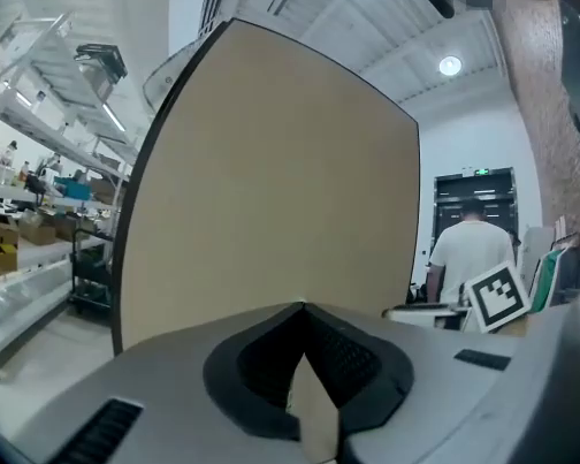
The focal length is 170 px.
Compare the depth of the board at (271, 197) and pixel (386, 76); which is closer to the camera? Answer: the board at (271, 197)
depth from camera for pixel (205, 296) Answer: 36.3 centimetres
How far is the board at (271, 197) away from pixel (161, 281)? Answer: 30.9 centimetres
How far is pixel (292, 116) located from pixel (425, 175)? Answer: 465.5 centimetres
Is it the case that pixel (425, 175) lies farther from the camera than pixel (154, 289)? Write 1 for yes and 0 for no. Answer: 1
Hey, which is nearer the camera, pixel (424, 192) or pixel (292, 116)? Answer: pixel (292, 116)
